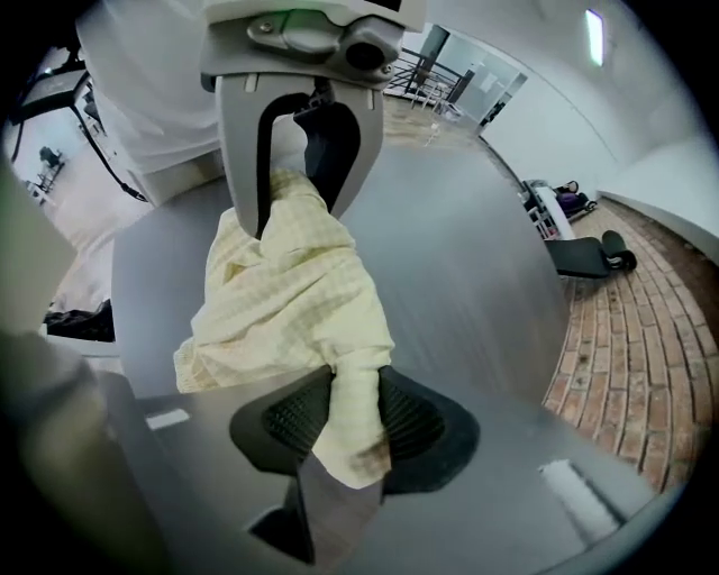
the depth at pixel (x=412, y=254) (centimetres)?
25.8cm
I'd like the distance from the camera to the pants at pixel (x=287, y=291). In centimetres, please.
9.9cm
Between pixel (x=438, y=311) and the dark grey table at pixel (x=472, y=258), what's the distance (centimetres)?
15.0cm
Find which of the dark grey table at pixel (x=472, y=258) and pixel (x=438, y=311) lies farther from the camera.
The dark grey table at pixel (x=472, y=258)
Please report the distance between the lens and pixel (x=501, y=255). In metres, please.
0.339m
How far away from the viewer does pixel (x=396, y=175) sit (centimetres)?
31.8cm
